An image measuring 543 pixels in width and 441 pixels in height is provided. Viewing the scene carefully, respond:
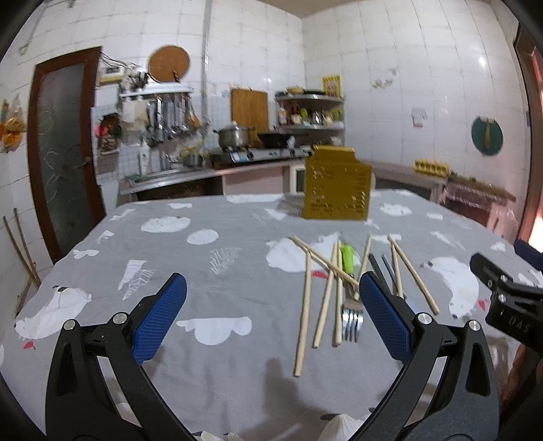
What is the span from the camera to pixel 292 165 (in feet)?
5.280

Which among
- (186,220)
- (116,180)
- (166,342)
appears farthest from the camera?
(116,180)

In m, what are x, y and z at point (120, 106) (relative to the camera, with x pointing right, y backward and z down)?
(-1.060, -1.042, -0.776)

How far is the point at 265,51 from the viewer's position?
174.9 cm

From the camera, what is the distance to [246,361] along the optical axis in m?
0.155

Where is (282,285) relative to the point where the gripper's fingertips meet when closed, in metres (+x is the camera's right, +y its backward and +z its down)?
(0.014, -0.130, 0.055)

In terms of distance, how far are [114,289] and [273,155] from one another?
1446mm

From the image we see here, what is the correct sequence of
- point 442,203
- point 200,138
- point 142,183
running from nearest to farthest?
point 142,183, point 442,203, point 200,138

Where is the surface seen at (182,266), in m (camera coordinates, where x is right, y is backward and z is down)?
(-0.135, -0.294, 0.076)

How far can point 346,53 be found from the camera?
1693mm

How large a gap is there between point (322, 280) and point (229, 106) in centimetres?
187.0

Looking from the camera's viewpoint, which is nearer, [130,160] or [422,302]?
[422,302]

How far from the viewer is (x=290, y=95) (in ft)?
6.229

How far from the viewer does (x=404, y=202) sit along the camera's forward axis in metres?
0.582

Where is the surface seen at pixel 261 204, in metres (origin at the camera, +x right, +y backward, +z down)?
(-0.027, -0.565, -0.032)

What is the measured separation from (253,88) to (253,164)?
101.0cm

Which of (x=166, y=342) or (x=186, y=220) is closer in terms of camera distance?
(x=166, y=342)

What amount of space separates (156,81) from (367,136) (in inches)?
79.46

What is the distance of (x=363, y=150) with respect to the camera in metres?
1.968

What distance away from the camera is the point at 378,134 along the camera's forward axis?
178.3cm

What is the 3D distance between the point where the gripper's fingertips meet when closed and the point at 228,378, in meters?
0.109

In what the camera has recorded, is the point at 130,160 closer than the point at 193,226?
No

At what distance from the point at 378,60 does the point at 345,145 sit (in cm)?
106.0

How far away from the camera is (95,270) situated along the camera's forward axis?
0.249 meters

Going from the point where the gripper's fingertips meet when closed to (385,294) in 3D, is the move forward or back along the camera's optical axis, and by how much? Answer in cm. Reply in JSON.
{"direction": "back", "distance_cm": 5.1}

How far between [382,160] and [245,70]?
1.627 meters

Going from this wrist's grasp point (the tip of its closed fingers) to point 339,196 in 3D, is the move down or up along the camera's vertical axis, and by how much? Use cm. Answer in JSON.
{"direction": "up", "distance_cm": 7.9}
